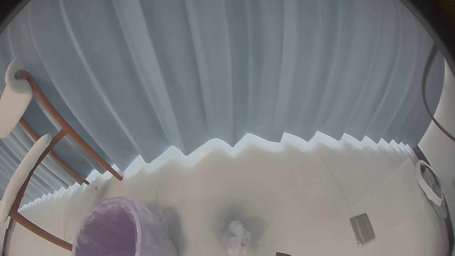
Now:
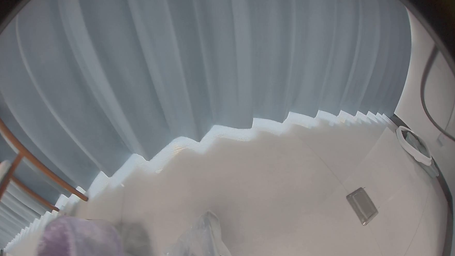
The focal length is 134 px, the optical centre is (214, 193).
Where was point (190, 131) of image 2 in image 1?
[227, 136]
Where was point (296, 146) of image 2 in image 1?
[317, 165]
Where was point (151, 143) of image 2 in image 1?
[191, 140]
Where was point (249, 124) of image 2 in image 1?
[279, 137]
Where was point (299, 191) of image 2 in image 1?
[310, 206]
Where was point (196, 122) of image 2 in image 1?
[234, 130]
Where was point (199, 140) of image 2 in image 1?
[233, 145]
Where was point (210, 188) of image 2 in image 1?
[237, 190]
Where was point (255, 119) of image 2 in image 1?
[284, 134]
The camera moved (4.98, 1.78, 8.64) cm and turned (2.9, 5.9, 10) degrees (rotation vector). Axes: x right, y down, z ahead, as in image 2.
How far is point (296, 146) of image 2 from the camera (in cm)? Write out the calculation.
Same point in image 1: (317, 165)
Lens distortion: too large to triangulate
Estimated depth ≈ 48.9 cm
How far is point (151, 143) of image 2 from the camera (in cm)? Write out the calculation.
Same point in image 1: (191, 140)
Lens distortion: too large to triangulate
Estimated depth ≈ 47.9 cm
